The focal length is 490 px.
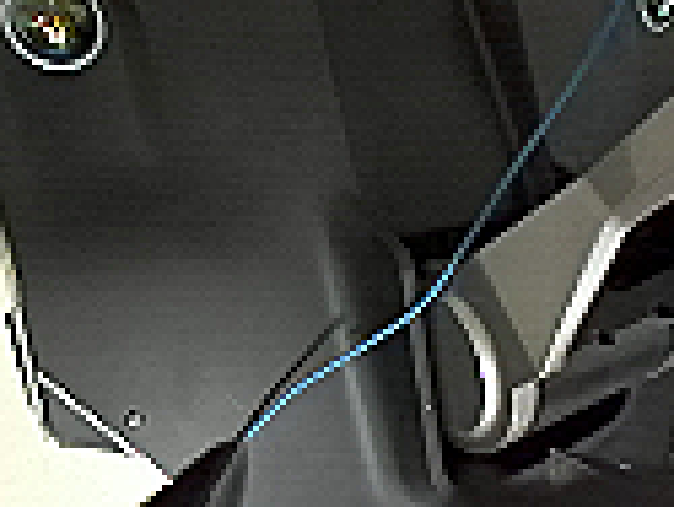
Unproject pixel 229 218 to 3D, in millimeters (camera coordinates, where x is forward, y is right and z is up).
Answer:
(310, -69, 22)

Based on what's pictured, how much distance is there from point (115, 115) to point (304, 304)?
0.165m

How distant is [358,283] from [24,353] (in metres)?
0.201

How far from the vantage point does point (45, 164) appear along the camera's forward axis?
273mm

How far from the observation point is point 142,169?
29.4 centimetres

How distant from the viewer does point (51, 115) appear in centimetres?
27.5

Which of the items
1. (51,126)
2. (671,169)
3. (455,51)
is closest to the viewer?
(671,169)

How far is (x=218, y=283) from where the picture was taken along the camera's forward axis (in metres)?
0.305

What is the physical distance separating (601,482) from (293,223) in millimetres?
256

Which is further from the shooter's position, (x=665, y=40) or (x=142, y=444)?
(x=665, y=40)

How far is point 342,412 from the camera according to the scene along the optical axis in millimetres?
324

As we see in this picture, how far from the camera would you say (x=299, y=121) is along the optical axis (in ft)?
1.088

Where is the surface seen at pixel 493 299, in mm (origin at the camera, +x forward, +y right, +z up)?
(276, 87, -26)

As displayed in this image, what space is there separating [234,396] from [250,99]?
192mm

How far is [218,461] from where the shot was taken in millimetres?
108

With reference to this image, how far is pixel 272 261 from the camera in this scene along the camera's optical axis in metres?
0.317

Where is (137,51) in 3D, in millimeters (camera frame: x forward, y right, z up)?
(296, -123, 124)

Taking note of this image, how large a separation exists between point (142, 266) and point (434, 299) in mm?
177

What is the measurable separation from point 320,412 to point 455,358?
0.094 meters

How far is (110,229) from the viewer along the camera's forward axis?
285mm

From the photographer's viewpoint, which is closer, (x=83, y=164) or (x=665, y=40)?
(x=83, y=164)

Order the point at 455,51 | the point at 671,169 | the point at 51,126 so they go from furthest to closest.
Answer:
the point at 455,51 > the point at 51,126 > the point at 671,169

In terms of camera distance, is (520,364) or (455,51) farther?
(455,51)
